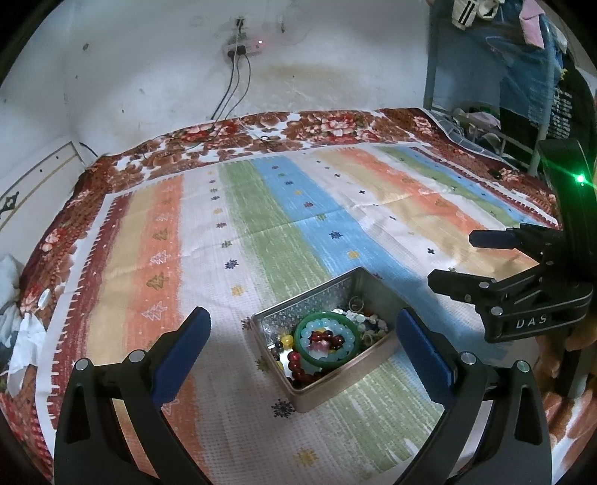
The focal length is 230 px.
When the spot at pixel <345, 277> and the spot at pixel <225, 133> are compared by distance to the camera, the closer is the spot at pixel <345, 277>.
For the spot at pixel <346, 434> versus the spot at pixel <472, 94>, closer to the camera is the spot at pixel <346, 434>.
Seen from the camera, the spot at pixel <335, 392> lies at a depth of 19.0 cm.
The spot at pixel <339, 158> lies at a distance from the spot at pixel <225, 133> of about 55.2 cm.
In this photo, of the spot at pixel <181, 375> and the spot at pixel <339, 158>, the more distant one is the spot at pixel <339, 158>.
From the spot at pixel <345, 277> to the spot at pixel <472, 94> it is 202.8 cm.
Taking depth into account, the spot at pixel <181, 375> and the spot at pixel <335, 392> are 16.9 cm apart.
